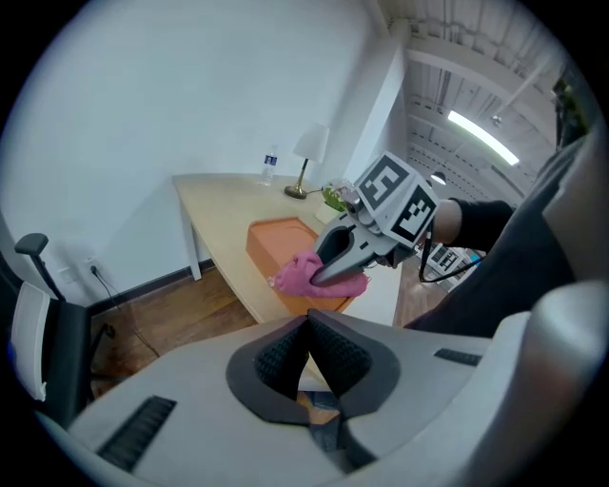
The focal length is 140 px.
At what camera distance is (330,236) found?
222 mm

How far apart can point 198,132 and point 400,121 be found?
4.299 meters

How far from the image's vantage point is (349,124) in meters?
1.151

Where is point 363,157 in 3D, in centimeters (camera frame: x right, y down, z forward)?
(65.4, -97.1, 144.1)

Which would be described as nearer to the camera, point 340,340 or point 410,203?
point 340,340

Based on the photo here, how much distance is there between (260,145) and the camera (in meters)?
0.780

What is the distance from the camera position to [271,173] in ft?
2.398

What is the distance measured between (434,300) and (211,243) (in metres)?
3.073

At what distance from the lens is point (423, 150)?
139.22 inches

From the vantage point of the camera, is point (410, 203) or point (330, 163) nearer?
point (410, 203)

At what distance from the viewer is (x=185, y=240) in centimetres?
70.5

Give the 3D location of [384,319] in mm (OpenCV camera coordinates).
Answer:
(187, 183, 290)

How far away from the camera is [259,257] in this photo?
0.273m

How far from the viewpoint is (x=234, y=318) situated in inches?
31.73

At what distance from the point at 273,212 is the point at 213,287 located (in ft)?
2.620

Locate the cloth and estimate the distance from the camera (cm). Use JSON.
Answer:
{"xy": [302, 274], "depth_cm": 19.6}

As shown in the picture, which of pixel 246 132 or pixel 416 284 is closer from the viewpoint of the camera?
pixel 246 132

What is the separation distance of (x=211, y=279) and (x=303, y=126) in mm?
1357
